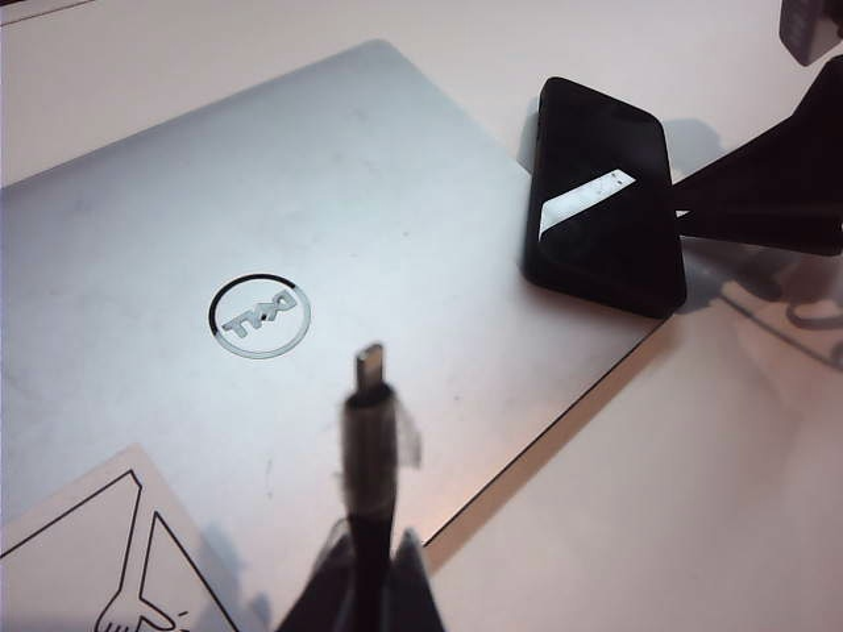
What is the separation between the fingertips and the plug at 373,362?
6.1 inches
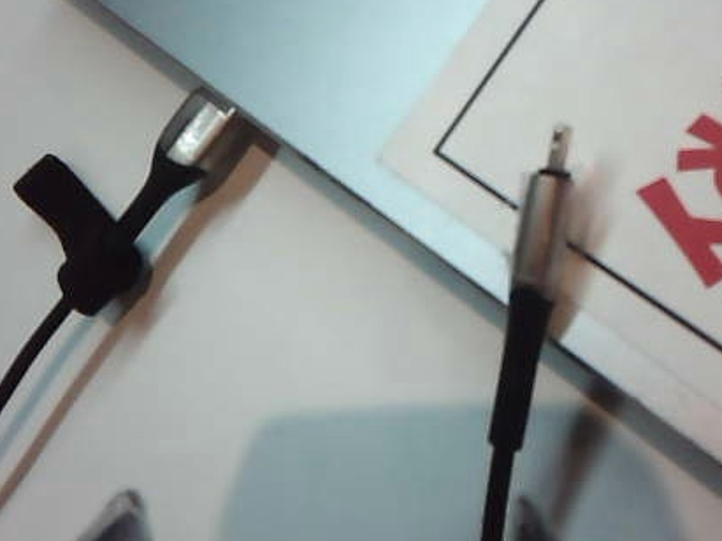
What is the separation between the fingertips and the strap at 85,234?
4.6 inches
